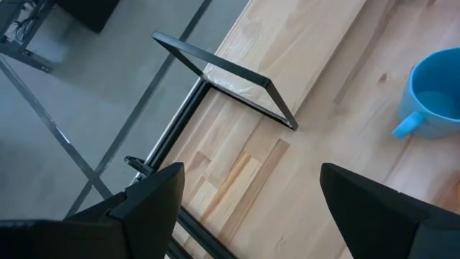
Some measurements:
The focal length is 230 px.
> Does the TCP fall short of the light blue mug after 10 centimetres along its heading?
yes
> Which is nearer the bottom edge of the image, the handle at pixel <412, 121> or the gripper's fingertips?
The gripper's fingertips are closer to the bottom edge than the handle at pixel <412, 121>.
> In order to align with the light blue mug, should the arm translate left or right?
It's right for the light blue mug.
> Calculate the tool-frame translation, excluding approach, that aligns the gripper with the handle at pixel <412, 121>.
The gripper should go 19.3 centimetres right and 2.3 centimetres down.
